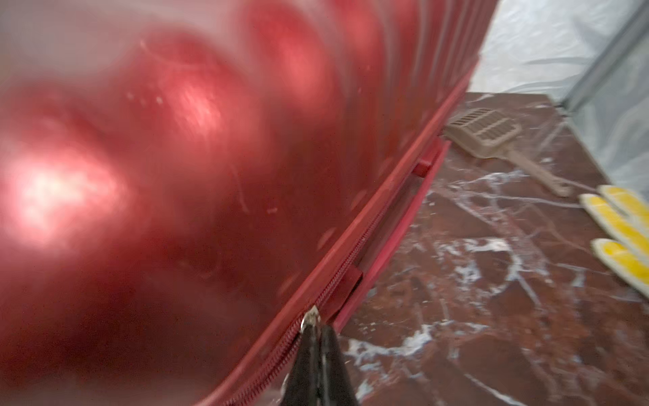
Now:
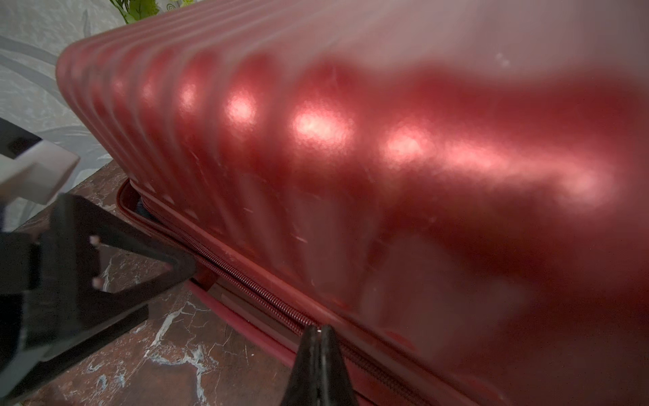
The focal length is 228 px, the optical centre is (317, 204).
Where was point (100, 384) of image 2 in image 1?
out of view
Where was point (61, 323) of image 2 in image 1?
moved
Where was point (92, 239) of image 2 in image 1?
moved
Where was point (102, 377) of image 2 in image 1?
out of view
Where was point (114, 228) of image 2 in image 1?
moved
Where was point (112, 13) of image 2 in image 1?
out of view
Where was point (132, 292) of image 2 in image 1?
moved
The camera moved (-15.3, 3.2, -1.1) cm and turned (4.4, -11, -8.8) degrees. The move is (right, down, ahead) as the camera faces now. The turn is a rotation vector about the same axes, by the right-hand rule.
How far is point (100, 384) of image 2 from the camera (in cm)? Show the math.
In image 1: out of view, so can't triangulate
Depth by eye ~ 24.2 cm
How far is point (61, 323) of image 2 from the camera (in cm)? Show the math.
In image 1: it moved, so can't triangulate
Depth by eye ~ 8.9 cm
